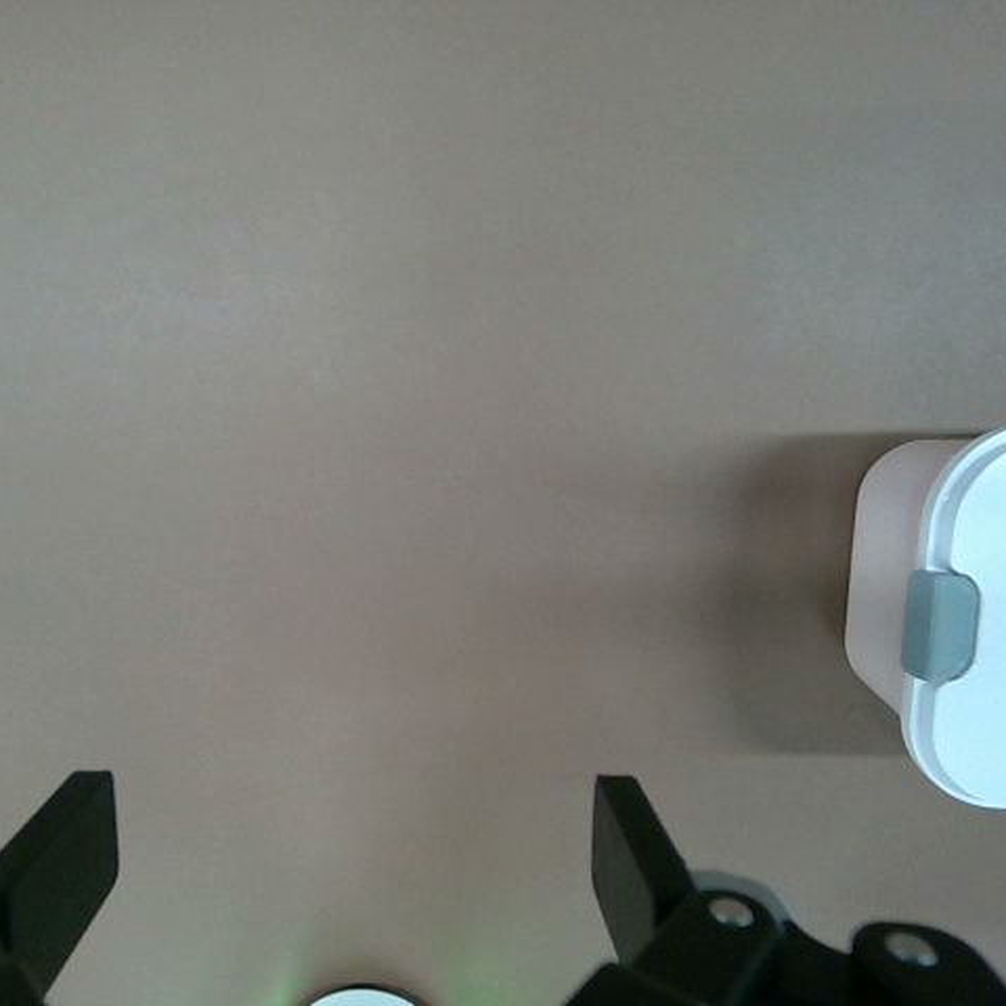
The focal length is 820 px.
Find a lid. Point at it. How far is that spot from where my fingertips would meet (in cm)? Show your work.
Where the fingertips would meet: pixel (353, 819), depth ~ 16.4 cm
Lid: pixel (988, 598), depth ~ 46.9 cm
Forward = object depth - fingertip depth = 46.9 - 16.4 = 30.5 cm
Right of the fingertips ~ 35.0 cm
Down from the fingertips ~ -1.2 cm
Total distance = sqrt(forward**2 + right**2 + down**2) = sqrt(30.5**2 + 35.0**2 + (-1.2)**2) = 46.4 cm
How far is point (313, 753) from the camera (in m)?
0.671
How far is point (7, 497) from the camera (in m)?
0.644
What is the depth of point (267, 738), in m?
0.670
